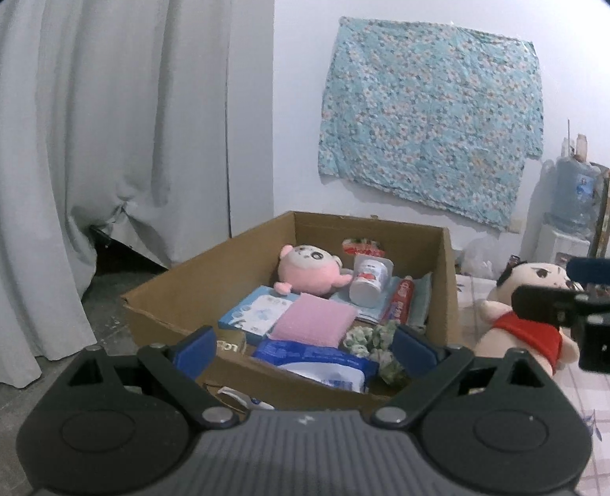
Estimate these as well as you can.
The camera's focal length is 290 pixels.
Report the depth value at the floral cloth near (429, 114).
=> roughly 1.461 metres
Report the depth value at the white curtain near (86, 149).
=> roughly 0.867 metres
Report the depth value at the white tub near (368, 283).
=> roughly 0.417 metres
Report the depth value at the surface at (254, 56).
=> roughly 1.179 metres
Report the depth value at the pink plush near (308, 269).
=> roughly 0.445 metres
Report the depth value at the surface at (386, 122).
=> roughly 1.567 metres
